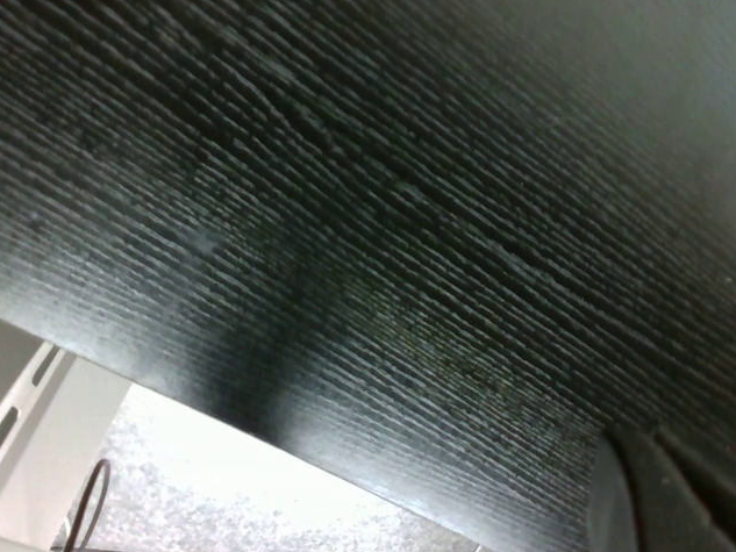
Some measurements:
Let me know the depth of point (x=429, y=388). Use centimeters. 33.1 centimeters
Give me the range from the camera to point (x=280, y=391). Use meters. 0.308 meters
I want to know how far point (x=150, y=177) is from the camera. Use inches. 10.4 inches
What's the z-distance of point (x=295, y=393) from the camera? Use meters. 0.311 meters
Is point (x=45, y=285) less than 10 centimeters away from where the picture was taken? no
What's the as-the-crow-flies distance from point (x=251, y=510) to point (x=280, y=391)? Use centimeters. 97.7 centimeters
